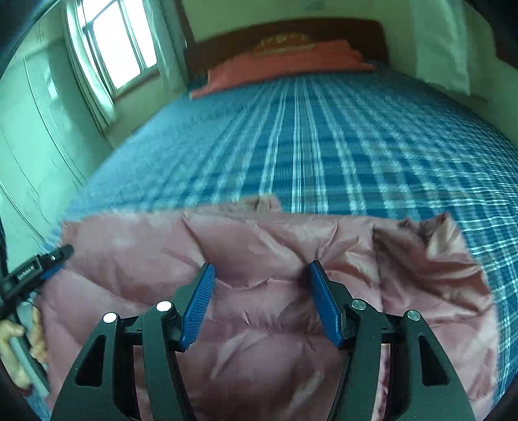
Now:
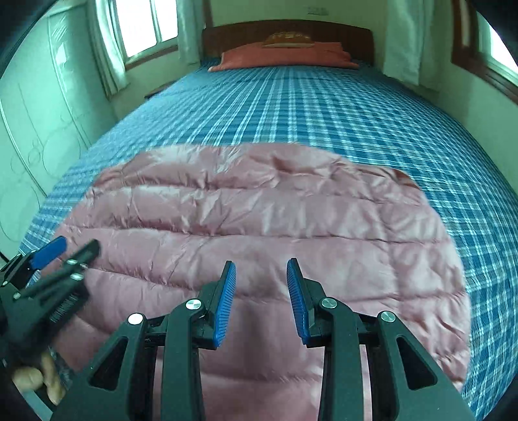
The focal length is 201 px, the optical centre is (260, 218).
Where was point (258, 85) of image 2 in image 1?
[244, 117]
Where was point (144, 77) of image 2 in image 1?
[133, 108]
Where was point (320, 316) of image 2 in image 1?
on the gripper
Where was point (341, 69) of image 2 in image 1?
[353, 74]
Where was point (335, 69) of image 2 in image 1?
[346, 75]
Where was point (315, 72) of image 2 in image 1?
[322, 83]
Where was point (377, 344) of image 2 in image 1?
on the gripper
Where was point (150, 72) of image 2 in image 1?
[139, 102]
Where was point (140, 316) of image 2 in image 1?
on the gripper
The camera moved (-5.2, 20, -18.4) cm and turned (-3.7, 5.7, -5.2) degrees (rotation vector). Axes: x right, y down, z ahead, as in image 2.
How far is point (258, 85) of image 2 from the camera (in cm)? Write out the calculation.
Match in image 1: (244, 117)
Lens distortion: too large to triangulate
Estimated depth: about 61.7 cm
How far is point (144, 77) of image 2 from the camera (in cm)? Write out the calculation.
Match in image 1: (133, 108)
Lens distortion: too large to triangulate
Estimated depth: about 146.5 cm
